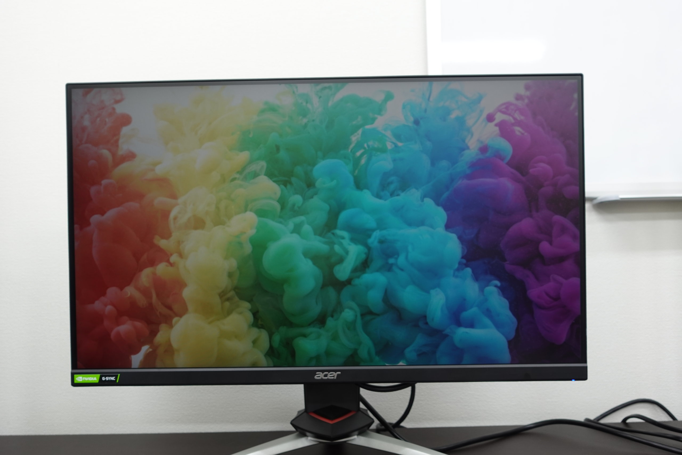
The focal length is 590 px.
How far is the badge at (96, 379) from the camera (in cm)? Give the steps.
Edges: (73, 379), (119, 378)
Physical size ~ 5.4 cm
Size in the image = sqrt((119 - 73)**2 + (379 - 378)**2) = 46 px
Depth = focal length * physical size / size in the image = 590 * 5.4 / 46 = 69.3 cm
